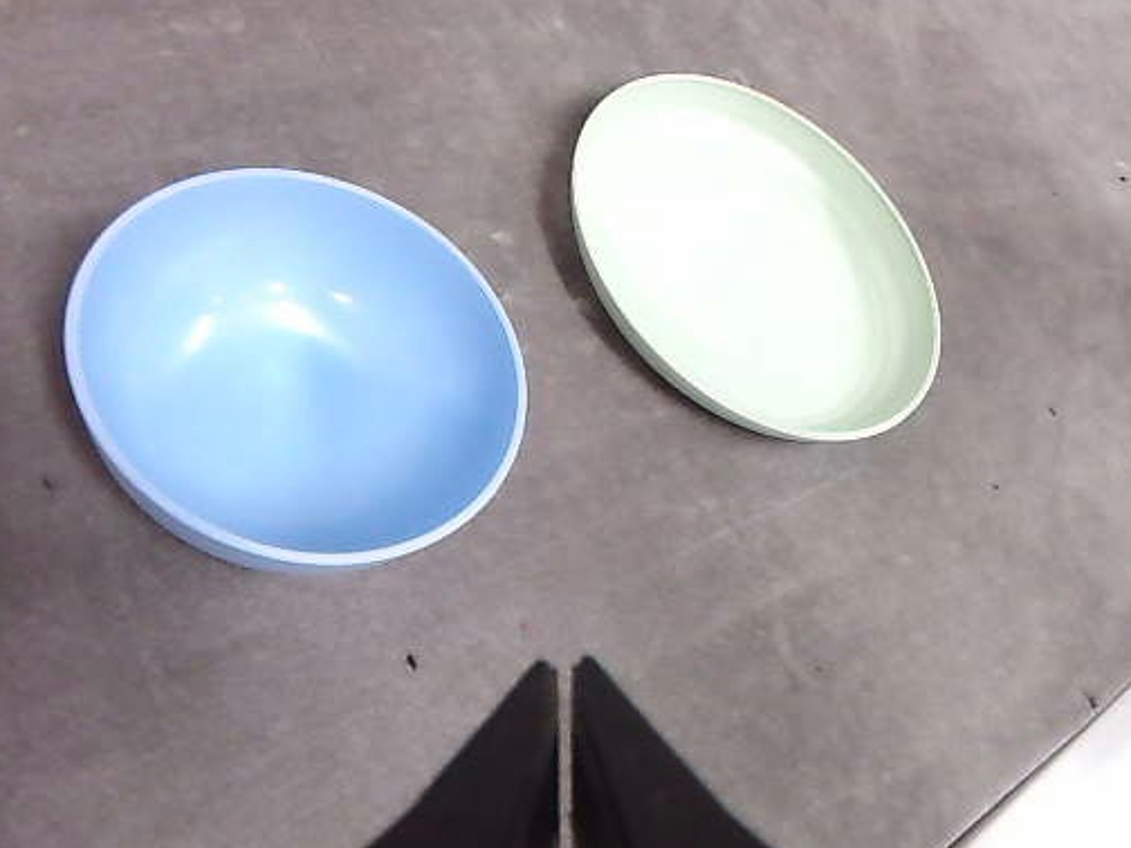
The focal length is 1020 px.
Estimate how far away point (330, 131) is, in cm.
42.2
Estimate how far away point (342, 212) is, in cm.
34.6
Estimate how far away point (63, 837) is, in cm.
27.2
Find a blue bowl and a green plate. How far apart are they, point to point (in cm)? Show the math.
Blue bowl: at (297, 371), depth ~ 35.4 cm
Green plate: at (757, 265), depth ~ 49.8 cm
Difference in the image plane ~ 19.7 cm
Depth difference = 49.8 - 35.4 = 14.4 cm
Straight-line distance = sqrt(difference in the image plane**2 + depth difference**2) = sqrt(19.7**2 + 14.4**2) = 24.4 cm
